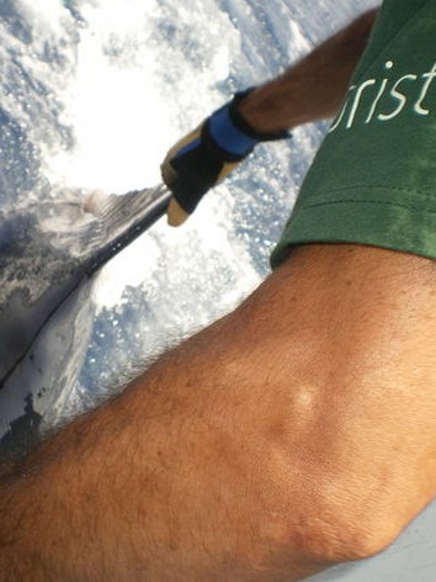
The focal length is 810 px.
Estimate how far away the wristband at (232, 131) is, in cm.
118.0
